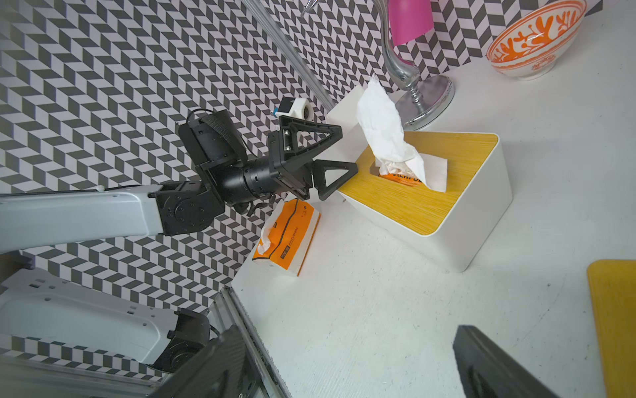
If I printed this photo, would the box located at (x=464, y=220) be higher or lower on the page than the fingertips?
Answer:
Higher
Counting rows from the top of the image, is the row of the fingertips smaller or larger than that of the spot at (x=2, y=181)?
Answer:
Larger
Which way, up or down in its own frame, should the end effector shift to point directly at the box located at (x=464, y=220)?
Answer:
Down
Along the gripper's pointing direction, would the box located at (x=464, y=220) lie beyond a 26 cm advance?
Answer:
No
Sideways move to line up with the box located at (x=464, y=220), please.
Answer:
Right: 13.5 cm
